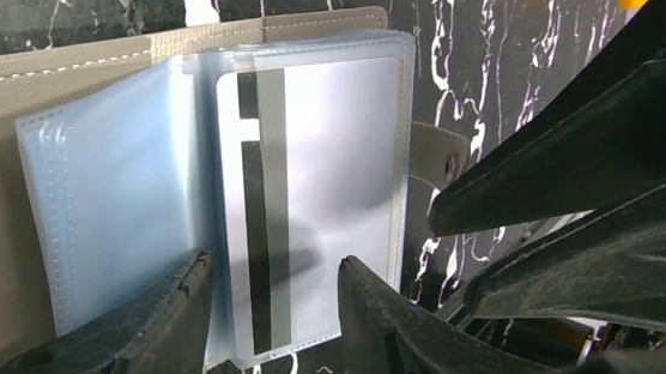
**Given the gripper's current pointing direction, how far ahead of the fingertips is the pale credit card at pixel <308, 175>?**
0.7 inches

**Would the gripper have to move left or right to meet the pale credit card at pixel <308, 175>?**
Right

